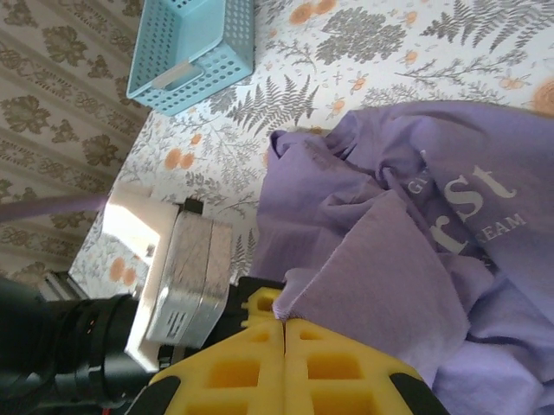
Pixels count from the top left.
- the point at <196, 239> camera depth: 13.5 centimeters
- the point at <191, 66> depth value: 48.5 centimeters
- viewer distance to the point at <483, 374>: 20.8 centimeters
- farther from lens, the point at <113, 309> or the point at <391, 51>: the point at <391, 51>
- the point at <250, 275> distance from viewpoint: 36.5 centimeters
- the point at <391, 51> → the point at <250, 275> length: 30.6 centimeters
